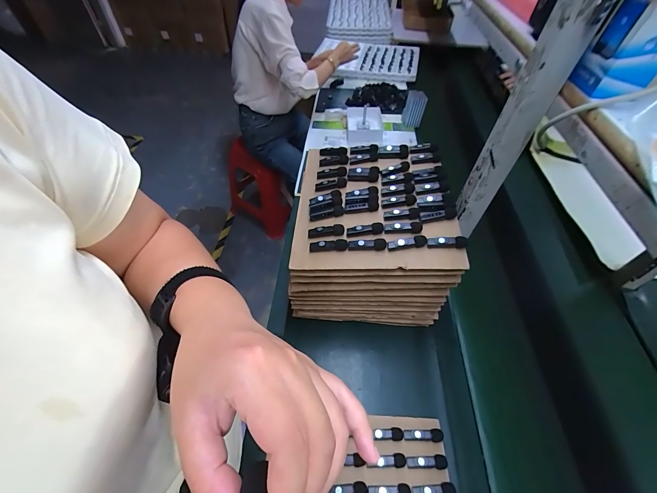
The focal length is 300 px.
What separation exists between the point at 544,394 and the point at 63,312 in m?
0.800

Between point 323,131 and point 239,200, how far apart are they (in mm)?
795

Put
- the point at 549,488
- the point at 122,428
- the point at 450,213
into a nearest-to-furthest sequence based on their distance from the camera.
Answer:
the point at 122,428 < the point at 450,213 < the point at 549,488

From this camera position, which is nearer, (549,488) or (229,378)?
(229,378)

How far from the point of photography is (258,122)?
124.0 cm

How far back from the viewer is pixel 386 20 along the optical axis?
1600 mm

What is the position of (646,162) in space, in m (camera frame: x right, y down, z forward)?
(0.285, -0.075, 0.268)

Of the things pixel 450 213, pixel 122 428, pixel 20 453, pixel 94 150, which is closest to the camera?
pixel 20 453

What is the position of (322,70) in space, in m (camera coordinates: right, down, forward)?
(-0.023, -0.693, 1.179)

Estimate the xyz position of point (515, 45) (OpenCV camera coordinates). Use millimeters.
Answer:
(321, -345, 513)

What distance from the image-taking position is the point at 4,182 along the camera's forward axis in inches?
6.08

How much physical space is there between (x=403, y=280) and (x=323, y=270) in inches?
5.49

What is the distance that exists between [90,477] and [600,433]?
804 mm

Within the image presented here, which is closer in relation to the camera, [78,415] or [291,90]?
[78,415]

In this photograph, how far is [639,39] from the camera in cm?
29.4

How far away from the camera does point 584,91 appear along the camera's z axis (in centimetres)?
35.0

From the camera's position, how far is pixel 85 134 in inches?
8.88

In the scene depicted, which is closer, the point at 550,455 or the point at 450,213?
the point at 450,213

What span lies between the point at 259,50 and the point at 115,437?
1.216 m

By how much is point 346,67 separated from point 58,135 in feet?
4.401

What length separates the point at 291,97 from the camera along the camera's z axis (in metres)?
1.126

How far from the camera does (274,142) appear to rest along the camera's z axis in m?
1.358

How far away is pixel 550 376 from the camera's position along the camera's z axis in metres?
0.619
